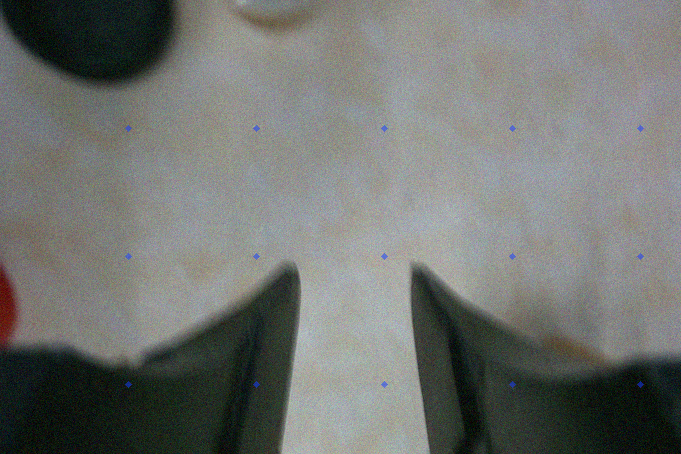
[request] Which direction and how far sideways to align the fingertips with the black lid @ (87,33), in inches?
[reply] 6.6 inches left
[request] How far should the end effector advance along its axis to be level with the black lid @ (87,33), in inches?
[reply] Roughly 6.8 inches
